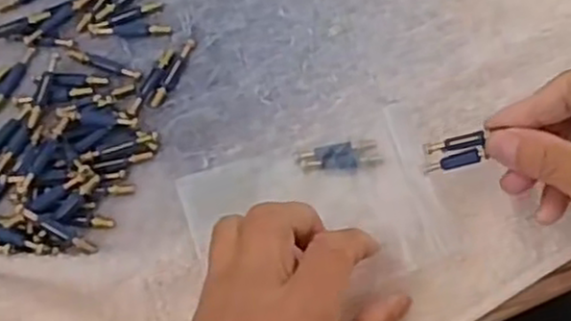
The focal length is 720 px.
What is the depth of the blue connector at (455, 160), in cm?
33.1
